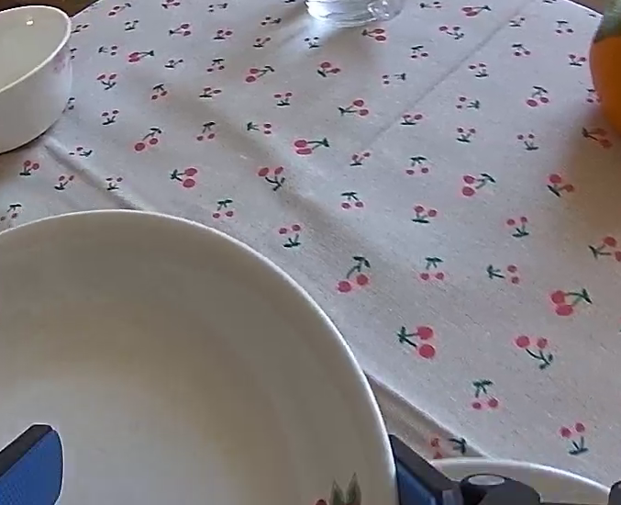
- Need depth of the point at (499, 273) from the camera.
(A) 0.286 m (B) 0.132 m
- A
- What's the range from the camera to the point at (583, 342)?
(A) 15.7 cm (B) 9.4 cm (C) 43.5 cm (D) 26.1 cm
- D
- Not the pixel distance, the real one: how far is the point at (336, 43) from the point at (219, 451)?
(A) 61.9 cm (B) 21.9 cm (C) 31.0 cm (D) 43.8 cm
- C
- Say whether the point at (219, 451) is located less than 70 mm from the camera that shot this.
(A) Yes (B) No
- B
